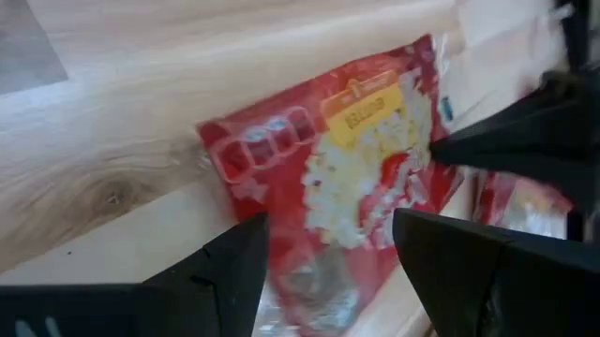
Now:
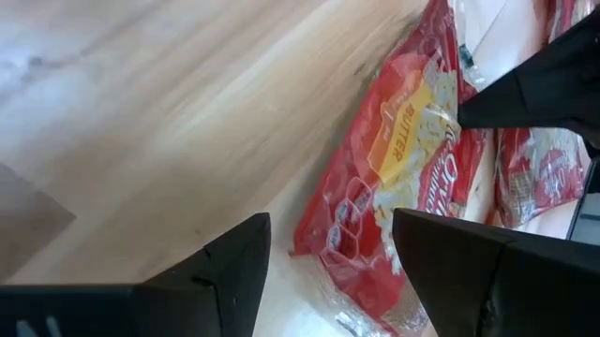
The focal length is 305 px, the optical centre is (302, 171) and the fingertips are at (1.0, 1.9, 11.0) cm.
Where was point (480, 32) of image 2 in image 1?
[468, 100]
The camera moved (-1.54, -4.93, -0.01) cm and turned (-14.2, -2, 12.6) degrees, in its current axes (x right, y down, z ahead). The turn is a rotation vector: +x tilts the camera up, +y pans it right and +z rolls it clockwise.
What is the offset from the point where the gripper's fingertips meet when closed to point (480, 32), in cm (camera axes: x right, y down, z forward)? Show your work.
Match in image 1: (468, 100)
Lens distortion: small
Without the rotation = (468, 100) rotated by (14.2, 2, -12.6) degrees = (471, -31)
Parallax in y = -31 - 32 = -63 px
Pixels from centre = -31 - 171 = -202 px
Depth = (focal length * move down - pixels from centre * move ahead) / parallax = (305 * (-4.93) - (-202) * (-0.01)) / (-63) = (-1503.65 - 2.02) / (-63) = -1505.67 / (-63) = 23.9 cm
Right of the camera ≈ 14.2 cm
Down from the camera ≈ -11.1 cm
From the fingertips = (right, down, depth) - fingertips = (14.2, -11.1, 23.9) - (1.0, 1.9, 11.0) = (13.2, -13.0, 12.9) cm
Between the fingers? no
